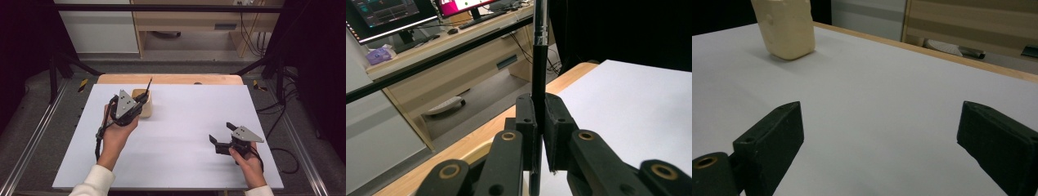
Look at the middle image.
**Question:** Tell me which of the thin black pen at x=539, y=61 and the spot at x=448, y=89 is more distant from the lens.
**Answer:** Of the two, the thin black pen at x=539, y=61 and the spot at x=448, y=89, the farther is the spot at x=448, y=89.

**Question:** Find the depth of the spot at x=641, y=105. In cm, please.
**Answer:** From the viewpoint of this photo, the spot at x=641, y=105 is 38.3 centimetres away.

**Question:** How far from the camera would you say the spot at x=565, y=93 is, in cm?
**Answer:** Measured from the camera, the spot at x=565, y=93 is 50.2 centimetres away.

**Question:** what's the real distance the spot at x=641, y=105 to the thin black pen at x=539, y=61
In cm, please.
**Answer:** A straight line from the spot at x=641, y=105 to the thin black pen at x=539, y=61 would be 38.8 centimetres long.

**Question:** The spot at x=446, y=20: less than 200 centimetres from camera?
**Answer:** yes

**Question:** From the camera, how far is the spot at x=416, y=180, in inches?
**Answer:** Looking through the camera, the spot at x=416, y=180 is about 15.8 inches away.

